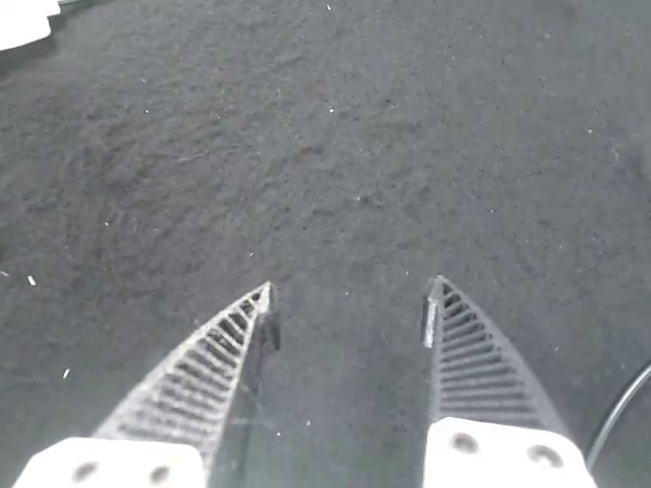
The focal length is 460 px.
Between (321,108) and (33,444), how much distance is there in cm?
17.2

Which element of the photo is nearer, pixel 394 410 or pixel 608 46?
pixel 394 410

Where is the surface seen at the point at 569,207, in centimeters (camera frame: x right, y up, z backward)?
(10.8, 1.3, -20.1)

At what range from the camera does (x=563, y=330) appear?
180 mm

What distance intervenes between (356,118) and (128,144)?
0.101 meters

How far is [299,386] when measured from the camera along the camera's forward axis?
168 mm

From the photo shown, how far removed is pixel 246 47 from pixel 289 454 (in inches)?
7.07

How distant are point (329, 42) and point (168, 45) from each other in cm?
7.7

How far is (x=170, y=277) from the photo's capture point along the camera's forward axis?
0.181 metres

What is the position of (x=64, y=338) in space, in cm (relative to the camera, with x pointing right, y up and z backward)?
(-9.4, -3.7, -17.0)

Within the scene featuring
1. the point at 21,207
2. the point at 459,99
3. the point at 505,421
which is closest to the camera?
the point at 505,421

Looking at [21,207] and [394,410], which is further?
[21,207]

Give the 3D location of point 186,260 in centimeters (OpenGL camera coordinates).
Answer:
(-5.3, -0.9, -18.3)

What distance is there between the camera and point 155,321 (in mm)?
174

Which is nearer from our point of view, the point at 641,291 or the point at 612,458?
the point at 612,458

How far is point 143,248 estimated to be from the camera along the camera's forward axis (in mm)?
184

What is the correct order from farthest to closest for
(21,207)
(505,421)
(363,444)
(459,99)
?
1. (459,99)
2. (21,207)
3. (363,444)
4. (505,421)

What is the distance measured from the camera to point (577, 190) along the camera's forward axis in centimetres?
20.4

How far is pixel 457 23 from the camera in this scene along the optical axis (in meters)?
0.236

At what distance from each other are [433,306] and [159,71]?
16.9cm

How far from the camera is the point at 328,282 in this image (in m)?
0.183

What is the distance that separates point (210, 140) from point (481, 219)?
12.2cm

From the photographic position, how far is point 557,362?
176 mm
